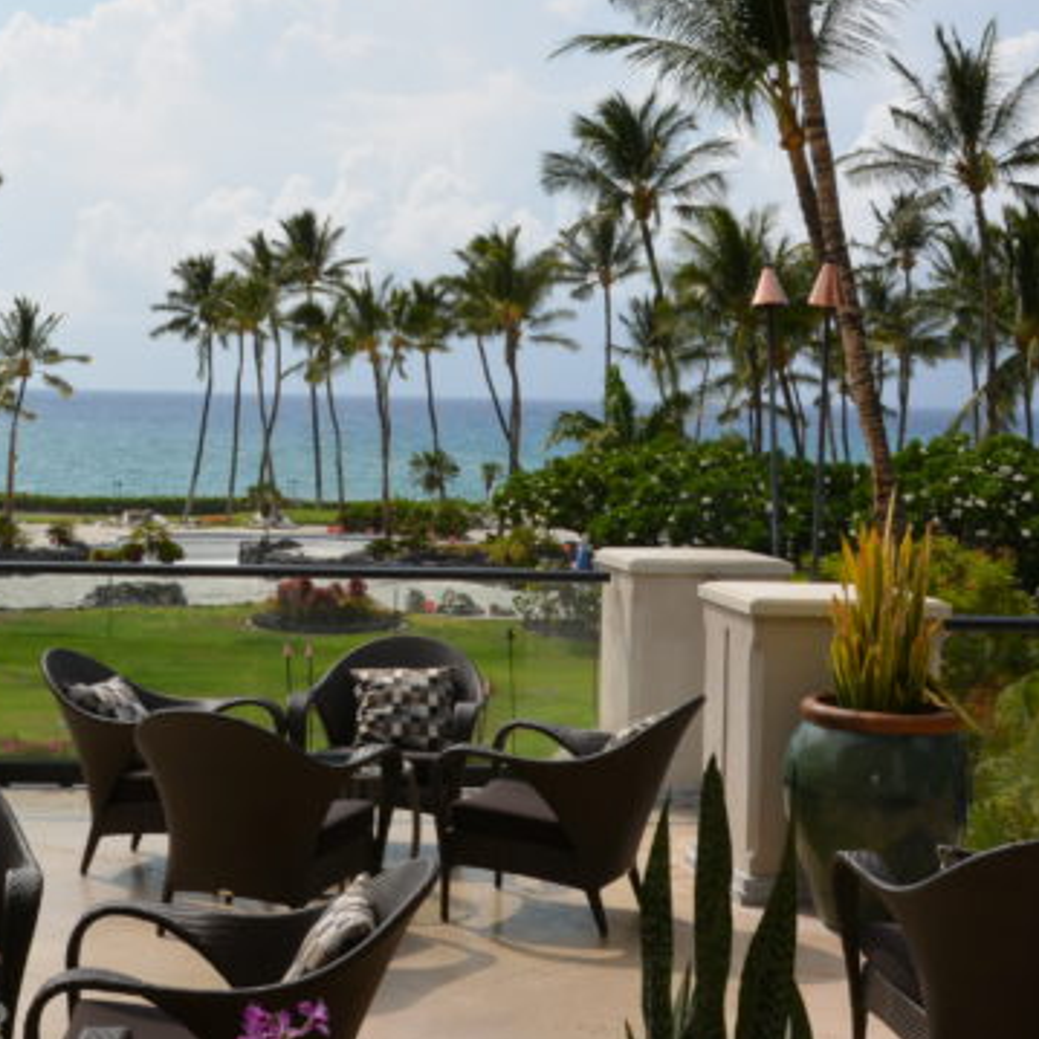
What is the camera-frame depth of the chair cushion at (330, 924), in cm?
334.6
